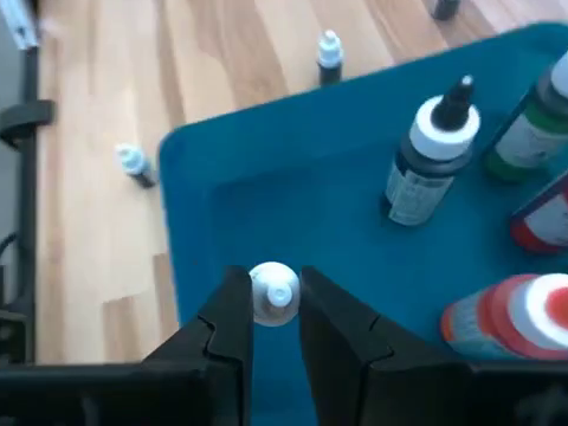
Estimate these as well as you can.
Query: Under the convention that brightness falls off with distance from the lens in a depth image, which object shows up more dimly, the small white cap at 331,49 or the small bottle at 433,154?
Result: the small white cap
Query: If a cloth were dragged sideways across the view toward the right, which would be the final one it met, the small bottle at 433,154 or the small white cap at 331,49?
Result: the small bottle
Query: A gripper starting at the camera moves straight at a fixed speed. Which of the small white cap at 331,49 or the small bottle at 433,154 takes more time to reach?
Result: the small white cap
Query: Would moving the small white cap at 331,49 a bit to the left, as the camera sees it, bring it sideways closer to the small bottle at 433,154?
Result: no
